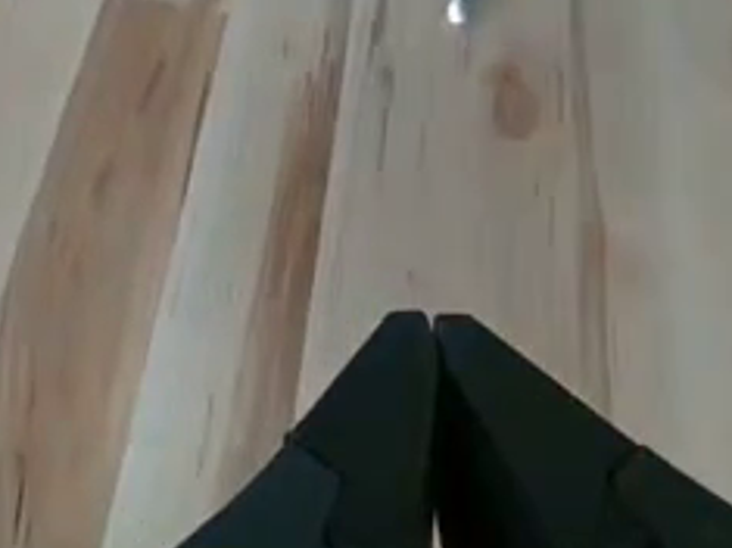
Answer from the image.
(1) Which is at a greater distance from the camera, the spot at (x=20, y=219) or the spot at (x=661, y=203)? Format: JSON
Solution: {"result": "spot at (x=661, y=203)"}
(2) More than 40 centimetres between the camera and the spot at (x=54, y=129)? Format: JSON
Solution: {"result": false}
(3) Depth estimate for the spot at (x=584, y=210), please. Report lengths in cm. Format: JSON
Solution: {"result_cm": 35.7}
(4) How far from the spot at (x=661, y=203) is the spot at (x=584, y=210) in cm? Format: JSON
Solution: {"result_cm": 3.3}
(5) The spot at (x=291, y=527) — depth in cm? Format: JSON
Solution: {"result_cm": 6.3}
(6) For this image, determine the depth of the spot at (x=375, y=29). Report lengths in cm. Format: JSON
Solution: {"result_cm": 37.4}
